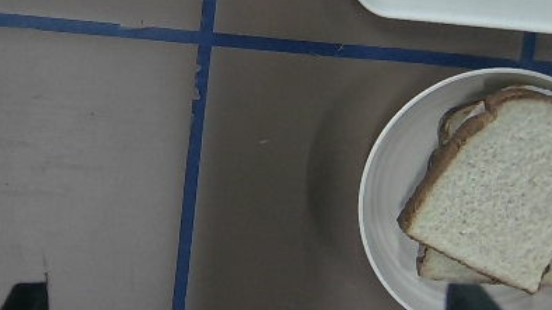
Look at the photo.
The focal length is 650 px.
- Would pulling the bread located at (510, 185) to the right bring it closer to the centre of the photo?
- No.
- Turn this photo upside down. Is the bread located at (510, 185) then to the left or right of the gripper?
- Left.
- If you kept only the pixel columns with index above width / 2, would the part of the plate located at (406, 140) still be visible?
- Yes.
